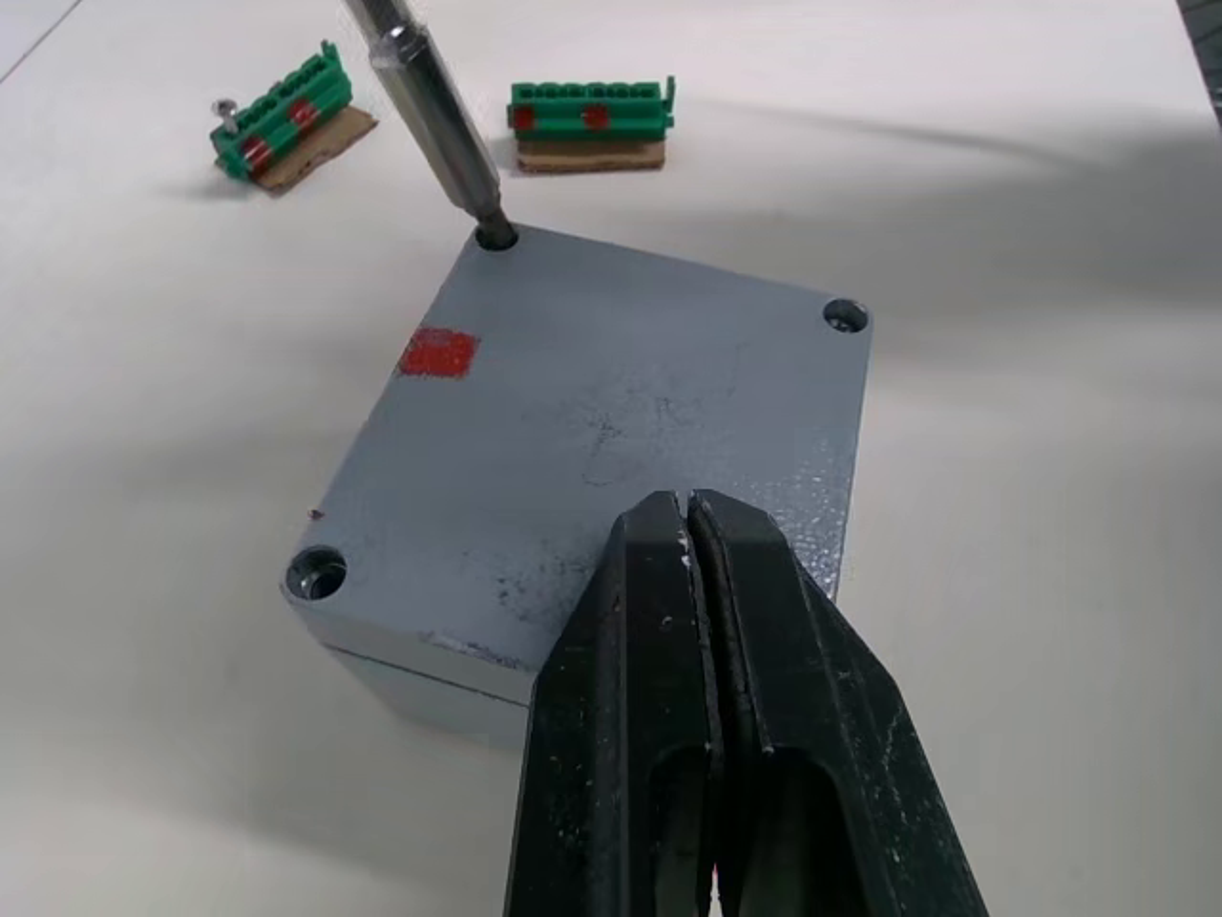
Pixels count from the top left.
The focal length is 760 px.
physical length of the green terminal block at pixel (252, 138): 4.6cm
